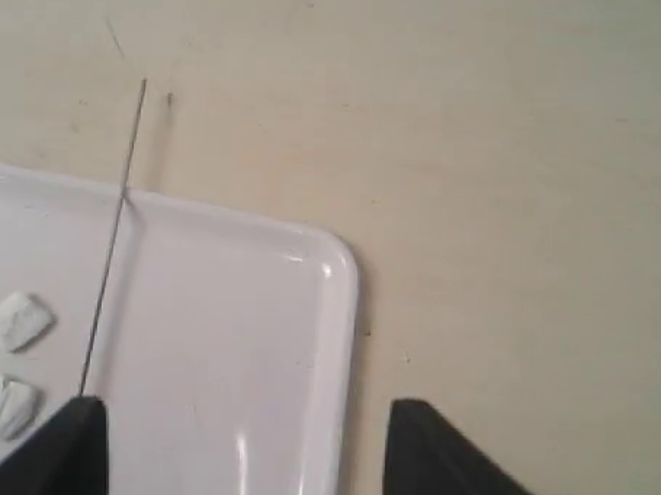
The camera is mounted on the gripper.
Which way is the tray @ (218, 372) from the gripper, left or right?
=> Relative to the end effector, the tray falls on the left.
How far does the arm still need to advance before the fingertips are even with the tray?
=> The approach depth from the fingertips to the tray is about 0.231 metres.
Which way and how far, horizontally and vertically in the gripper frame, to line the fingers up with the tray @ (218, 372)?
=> Aligning the claw with the tray @ (218, 372) in the gripper's frame takes 0.015 metres to the left and 0.115 metres down.
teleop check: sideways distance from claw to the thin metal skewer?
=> Compared with the fingertips, the thin metal skewer sits off to the side by 0.070 metres to the left.
